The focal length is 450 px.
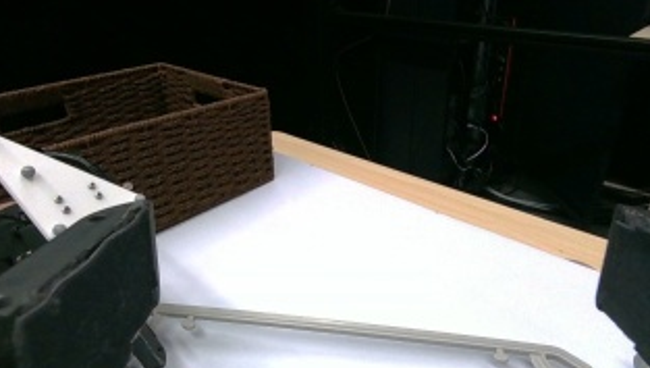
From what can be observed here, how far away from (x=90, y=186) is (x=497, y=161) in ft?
6.177

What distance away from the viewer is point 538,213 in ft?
5.722

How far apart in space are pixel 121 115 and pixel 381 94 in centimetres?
107.7

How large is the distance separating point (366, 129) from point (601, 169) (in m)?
0.776

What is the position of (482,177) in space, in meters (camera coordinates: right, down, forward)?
(0.664, -0.027, 1.889)

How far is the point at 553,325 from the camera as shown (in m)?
0.354

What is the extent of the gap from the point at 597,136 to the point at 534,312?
3.952ft

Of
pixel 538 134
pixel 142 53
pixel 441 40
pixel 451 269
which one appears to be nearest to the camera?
pixel 451 269

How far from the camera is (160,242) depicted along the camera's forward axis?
48.0 centimetres

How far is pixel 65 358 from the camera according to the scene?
6.5cm

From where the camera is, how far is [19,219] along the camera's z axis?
27.7 centimetres

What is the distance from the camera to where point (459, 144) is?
68.60 inches

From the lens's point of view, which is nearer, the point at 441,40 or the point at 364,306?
the point at 364,306

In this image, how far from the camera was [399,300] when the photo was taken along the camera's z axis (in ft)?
1.277

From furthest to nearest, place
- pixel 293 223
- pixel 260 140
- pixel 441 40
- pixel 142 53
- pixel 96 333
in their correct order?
pixel 441 40 → pixel 142 53 → pixel 260 140 → pixel 293 223 → pixel 96 333

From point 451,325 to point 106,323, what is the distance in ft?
1.082

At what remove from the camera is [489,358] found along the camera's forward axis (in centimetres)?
32.9

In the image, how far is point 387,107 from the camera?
5.272 ft

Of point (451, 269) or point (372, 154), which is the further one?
point (372, 154)

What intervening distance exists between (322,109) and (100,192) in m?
1.284

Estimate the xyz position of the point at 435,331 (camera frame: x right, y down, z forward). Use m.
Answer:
(0.086, 0.115, 0.351)

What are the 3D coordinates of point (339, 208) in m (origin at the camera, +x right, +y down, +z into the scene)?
(0.017, 0.029, 0.531)
